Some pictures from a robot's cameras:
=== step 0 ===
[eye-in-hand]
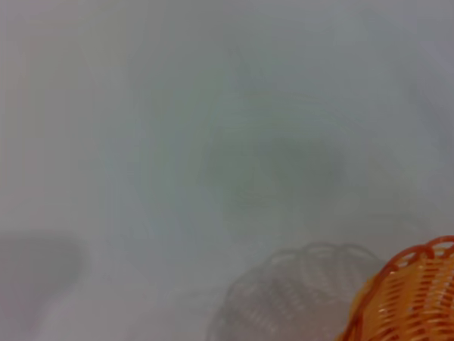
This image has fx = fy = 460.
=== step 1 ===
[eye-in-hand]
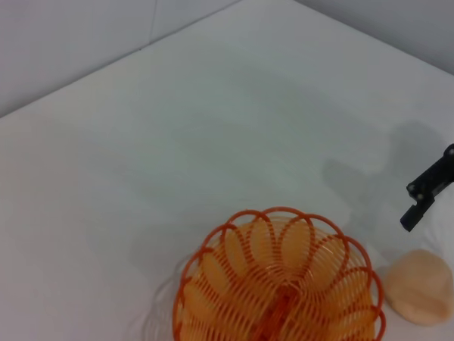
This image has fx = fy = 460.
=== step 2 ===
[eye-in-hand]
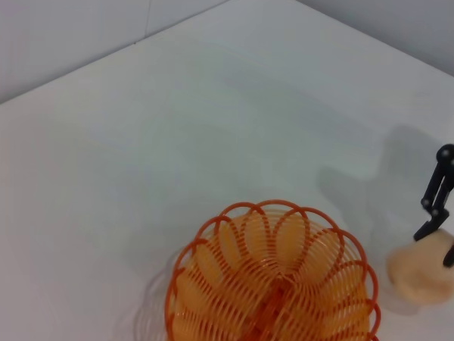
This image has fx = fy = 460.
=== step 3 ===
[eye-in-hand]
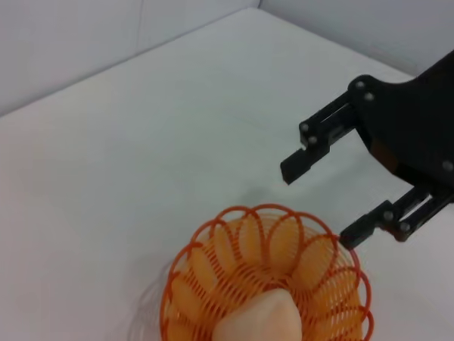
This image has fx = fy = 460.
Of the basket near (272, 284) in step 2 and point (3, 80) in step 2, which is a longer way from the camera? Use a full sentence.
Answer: Comparing the basket near (272, 284) in step 2 with point (3, 80) in step 2, the object at greater depth is point (3, 80) in step 2.
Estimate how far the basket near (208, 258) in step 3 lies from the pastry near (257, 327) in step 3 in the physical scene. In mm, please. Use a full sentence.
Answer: The pastry near (257, 327) in step 3 and the basket near (208, 258) in step 3 are 74 mm apart.
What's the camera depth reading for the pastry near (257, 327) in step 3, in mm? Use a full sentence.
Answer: The camera is separated from the pastry near (257, 327) in step 3 by 277 mm.
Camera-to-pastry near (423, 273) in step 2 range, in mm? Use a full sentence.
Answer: Judging by eye, the pastry near (423, 273) in step 2 is 367 mm from the camera.
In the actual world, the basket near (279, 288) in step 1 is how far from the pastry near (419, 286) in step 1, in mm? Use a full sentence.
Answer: The direct distance between the basket near (279, 288) in step 1 and the pastry near (419, 286) in step 1 works out to 116 mm.
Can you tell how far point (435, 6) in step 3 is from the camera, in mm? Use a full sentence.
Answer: Looking through the camera, point (435, 6) in step 3 is about 751 mm away.
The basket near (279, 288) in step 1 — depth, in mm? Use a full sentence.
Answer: The camera sees the basket near (279, 288) in step 1 at a depth of 358 mm.
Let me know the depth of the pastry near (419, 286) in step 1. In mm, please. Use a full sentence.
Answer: Relative to the camera, the pastry near (419, 286) in step 1 sits at a depth of 377 mm.
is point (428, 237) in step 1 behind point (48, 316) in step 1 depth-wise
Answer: Yes
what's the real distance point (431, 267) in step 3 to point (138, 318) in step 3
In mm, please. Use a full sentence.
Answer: The Euclidean distance from point (431, 267) in step 3 to point (138, 318) in step 3 measures 280 mm.
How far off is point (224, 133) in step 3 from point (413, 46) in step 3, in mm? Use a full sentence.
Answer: The direct distance between point (413, 46) in step 3 and point (224, 133) in step 3 works out to 449 mm.
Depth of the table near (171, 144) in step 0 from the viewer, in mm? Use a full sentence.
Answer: The range from the camera to the table near (171, 144) in step 0 is 293 mm.
